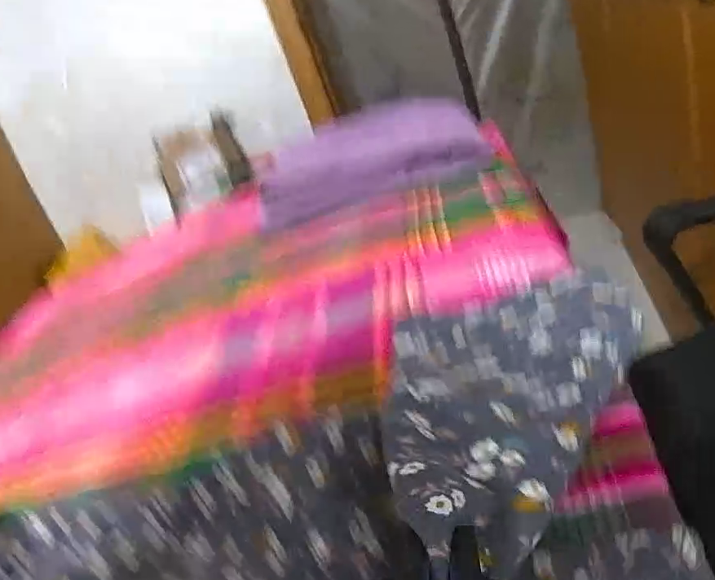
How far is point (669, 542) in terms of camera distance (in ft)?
0.400

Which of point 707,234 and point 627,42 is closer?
point 707,234

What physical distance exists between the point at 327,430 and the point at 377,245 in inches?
6.84

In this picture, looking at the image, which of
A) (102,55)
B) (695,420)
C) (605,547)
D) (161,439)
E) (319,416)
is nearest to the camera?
(605,547)

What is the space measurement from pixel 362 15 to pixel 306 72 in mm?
352

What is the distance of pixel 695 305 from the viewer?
57.8 centimetres

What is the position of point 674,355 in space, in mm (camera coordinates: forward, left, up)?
(545, -399, -67)

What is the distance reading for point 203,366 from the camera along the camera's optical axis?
1.042ft

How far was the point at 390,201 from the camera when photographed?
0.430 metres

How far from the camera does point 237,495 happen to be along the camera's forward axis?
210mm

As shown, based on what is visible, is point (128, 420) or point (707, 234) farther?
point (707, 234)

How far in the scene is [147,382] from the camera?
0.335m

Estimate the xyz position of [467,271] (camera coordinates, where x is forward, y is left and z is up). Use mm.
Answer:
(292, -64, 12)

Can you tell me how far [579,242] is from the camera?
162.3 centimetres

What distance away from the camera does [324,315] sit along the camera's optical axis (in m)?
0.310

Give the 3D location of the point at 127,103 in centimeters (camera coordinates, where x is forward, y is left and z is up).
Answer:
(133.5, 69.6, 59.0)

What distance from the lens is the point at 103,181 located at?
4.787 ft

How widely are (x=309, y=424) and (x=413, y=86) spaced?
157.8 centimetres

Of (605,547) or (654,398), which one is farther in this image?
(654,398)

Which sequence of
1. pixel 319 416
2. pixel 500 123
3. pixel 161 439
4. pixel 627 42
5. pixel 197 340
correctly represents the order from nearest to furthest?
pixel 319 416 < pixel 161 439 < pixel 197 340 < pixel 627 42 < pixel 500 123

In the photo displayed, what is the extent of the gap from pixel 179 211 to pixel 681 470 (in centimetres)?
132.8

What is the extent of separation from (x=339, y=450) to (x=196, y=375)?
0.143 meters

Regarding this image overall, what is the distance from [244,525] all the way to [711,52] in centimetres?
80.4
